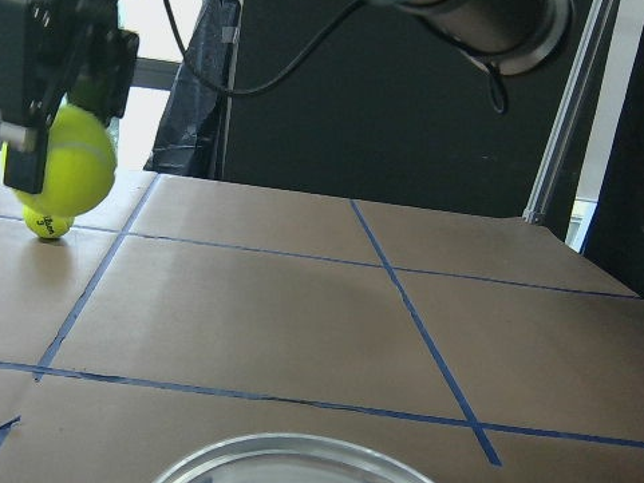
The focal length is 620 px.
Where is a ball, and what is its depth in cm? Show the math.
Location: (46, 230)
Edges: (24, 219), (67, 229)
Apparent span = √((67 - 24)² + (229 - 219)²) = 44 px
Actual span ≈ 5.8 cm
Distance = focal length · actual span / apparent span = 620 · 5.8 / 44 = 81.7 cm
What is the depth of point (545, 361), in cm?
71.3
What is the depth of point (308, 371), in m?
0.62
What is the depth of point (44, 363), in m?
0.57
